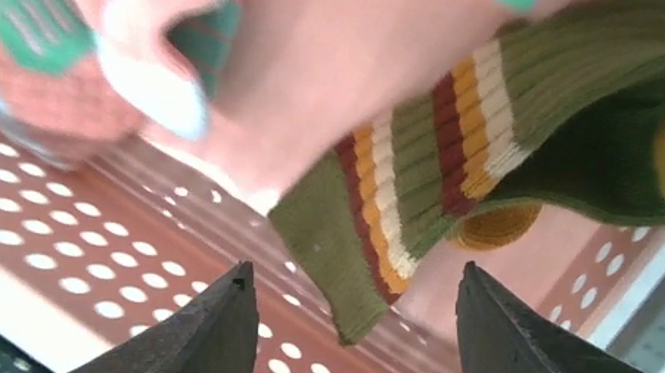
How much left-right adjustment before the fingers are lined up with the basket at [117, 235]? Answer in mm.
left by 99
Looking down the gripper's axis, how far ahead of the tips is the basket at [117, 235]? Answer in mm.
74
